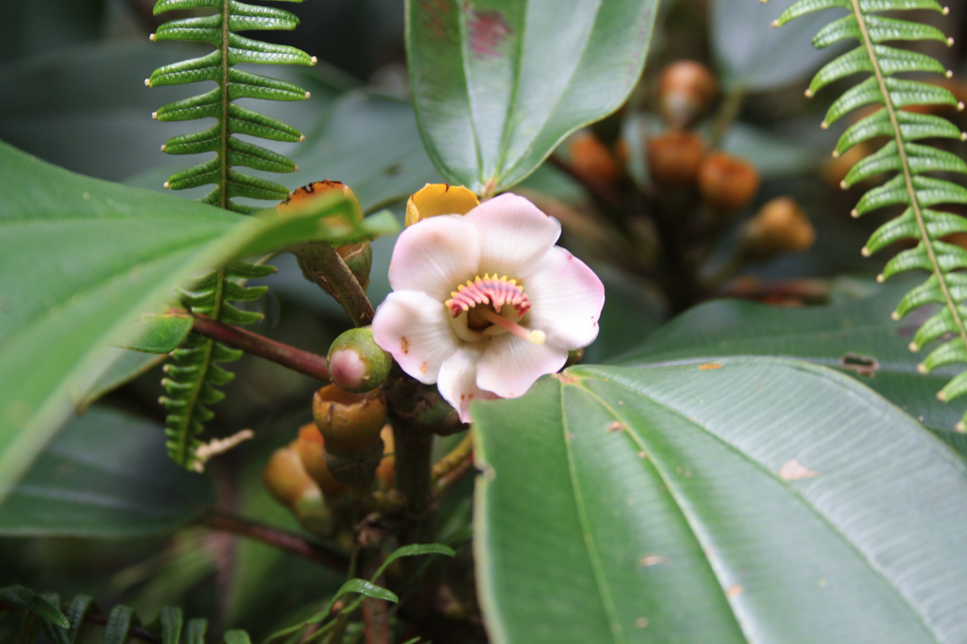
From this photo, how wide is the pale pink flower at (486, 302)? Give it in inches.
approx. 1.2 in
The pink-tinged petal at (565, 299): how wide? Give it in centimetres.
approx. 1.4 cm
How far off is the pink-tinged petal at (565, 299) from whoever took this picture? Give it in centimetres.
approx. 12.5 cm
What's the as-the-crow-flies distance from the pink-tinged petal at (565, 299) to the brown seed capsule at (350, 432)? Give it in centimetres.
approx. 3.4 cm
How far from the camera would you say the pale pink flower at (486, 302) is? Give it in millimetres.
approx. 121 mm
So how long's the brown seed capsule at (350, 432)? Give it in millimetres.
approx. 14 mm
